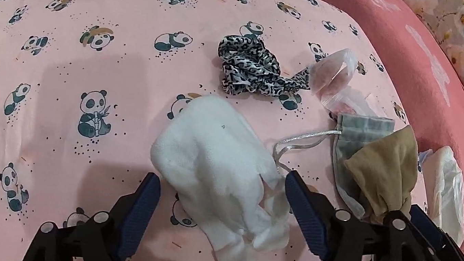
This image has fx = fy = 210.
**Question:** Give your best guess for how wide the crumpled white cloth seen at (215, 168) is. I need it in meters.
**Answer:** Approximately 0.060 m

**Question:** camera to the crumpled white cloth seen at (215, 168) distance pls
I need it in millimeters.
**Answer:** Approximately 101 mm

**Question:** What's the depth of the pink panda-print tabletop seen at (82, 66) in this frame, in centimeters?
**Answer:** Approximately 13.4 cm

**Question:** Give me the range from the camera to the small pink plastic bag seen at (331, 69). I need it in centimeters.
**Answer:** Approximately 15.6 cm

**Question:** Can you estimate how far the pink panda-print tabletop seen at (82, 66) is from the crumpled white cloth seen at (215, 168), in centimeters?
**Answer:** Approximately 12.9 cm

